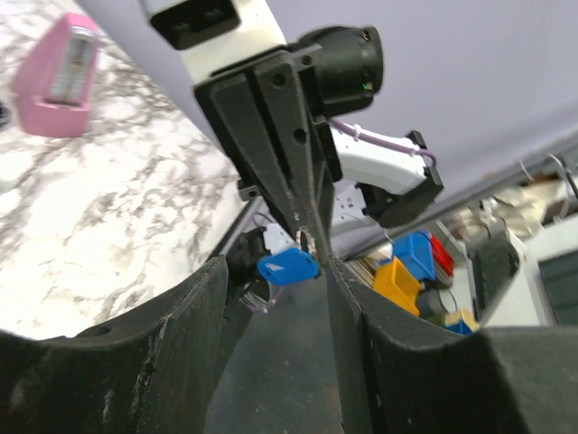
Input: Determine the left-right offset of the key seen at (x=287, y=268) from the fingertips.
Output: Right: 0.4 cm
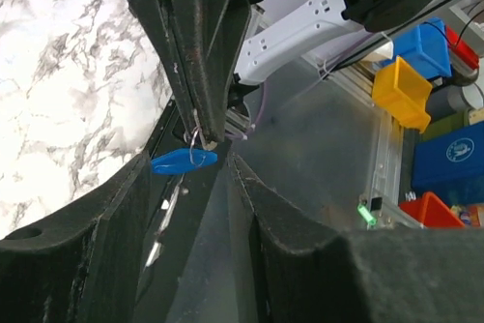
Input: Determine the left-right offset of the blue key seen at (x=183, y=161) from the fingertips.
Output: Left: 0.4 cm
